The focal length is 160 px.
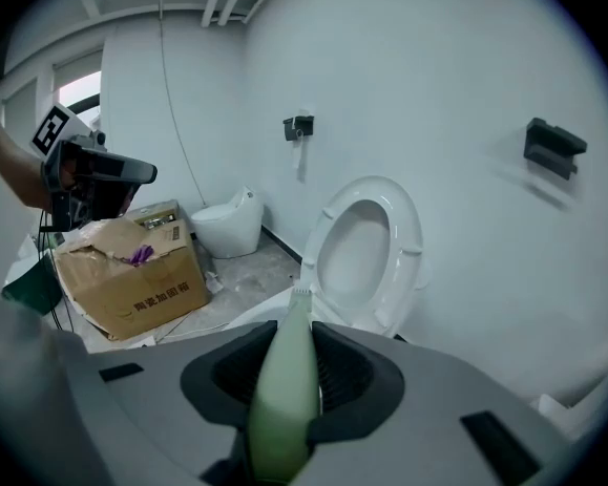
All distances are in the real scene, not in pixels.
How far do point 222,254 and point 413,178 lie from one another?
1.514 meters

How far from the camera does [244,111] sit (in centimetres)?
144.2

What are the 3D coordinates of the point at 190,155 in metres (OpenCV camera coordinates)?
(-1.190, -0.933, 1.332)

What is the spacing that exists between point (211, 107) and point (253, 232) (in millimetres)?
1456

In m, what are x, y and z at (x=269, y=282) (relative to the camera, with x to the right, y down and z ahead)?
(-0.270, 0.312, 1.197)

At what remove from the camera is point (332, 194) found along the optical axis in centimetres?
89.0

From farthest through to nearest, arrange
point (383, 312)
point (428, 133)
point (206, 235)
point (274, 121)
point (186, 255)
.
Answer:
point (206, 235) > point (274, 121) > point (186, 255) > point (428, 133) > point (383, 312)

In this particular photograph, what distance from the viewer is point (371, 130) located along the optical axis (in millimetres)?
588

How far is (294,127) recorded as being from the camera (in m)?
0.806

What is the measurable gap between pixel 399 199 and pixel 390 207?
27 millimetres

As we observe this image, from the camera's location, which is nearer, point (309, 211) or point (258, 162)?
point (309, 211)

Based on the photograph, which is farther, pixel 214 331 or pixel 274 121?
pixel 274 121

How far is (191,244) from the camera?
0.946 meters

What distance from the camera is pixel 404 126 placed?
477mm

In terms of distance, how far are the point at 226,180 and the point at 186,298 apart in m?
1.392

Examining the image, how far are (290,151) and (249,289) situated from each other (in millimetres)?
1064

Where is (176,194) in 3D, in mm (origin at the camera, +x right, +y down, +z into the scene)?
(-1376, -534, 1400)

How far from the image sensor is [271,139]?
3.908 ft

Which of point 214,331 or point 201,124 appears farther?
point 201,124

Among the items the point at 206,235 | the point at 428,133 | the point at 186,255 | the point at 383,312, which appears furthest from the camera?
the point at 206,235

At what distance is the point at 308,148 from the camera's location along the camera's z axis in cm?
91.6

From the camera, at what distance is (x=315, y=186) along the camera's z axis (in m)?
0.976

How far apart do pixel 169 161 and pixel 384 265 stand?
6.598ft
